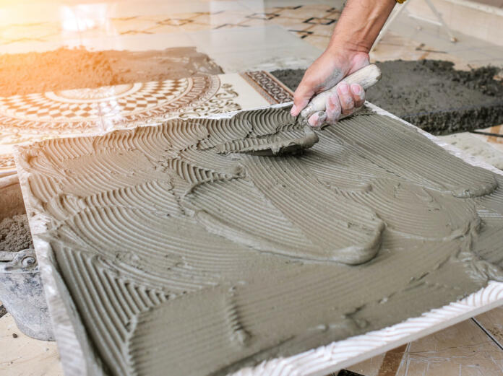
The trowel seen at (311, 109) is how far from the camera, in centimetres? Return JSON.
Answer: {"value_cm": 101.0}
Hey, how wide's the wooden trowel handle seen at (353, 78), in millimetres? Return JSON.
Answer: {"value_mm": 37}
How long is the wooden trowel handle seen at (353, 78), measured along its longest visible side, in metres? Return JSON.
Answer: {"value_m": 0.127}
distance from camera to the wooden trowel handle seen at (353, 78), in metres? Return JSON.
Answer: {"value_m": 0.986}
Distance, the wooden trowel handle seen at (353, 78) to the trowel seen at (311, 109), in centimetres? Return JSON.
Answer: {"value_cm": 7.6}
